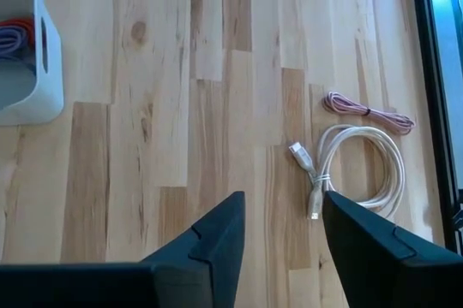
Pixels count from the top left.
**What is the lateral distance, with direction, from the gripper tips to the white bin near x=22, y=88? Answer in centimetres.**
left: 27.8

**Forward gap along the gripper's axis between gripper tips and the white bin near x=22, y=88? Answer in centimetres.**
21.8

